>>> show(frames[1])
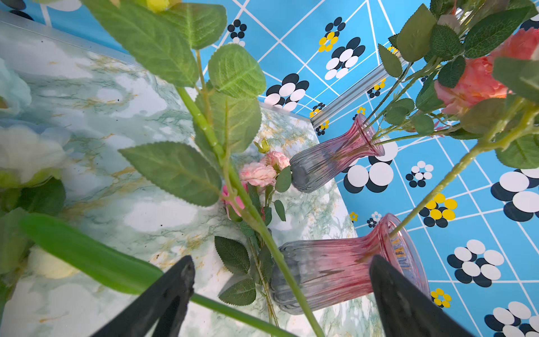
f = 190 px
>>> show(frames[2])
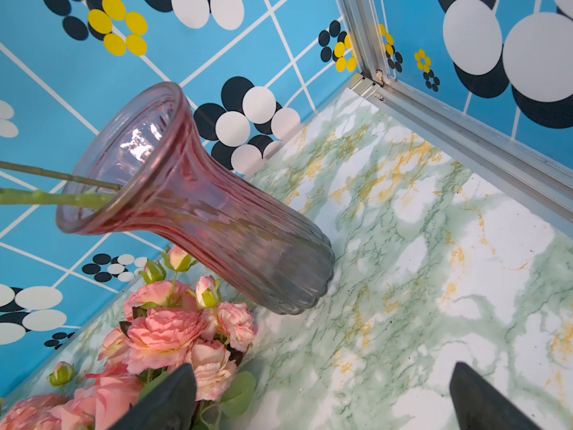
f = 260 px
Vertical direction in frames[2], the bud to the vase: up.
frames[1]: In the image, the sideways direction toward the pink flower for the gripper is left.
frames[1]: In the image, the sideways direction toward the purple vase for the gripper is right.
